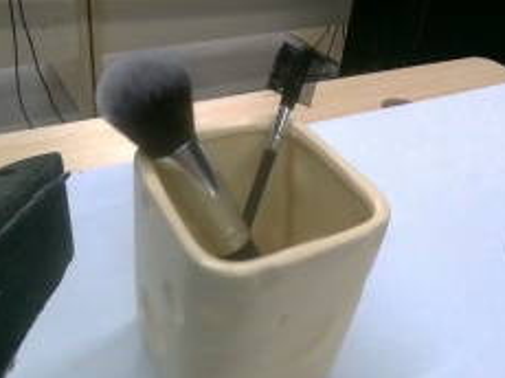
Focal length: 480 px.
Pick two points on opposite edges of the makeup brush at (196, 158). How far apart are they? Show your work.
Real size ≈ 8.0 cm
Edge pixels: (119, 59), (241, 215)
Size in the image = sqrt((241 - 119)^2 + (215 - 59)^2) = 198 px
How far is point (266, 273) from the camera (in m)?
0.147
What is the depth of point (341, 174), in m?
0.197
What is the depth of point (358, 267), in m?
0.175
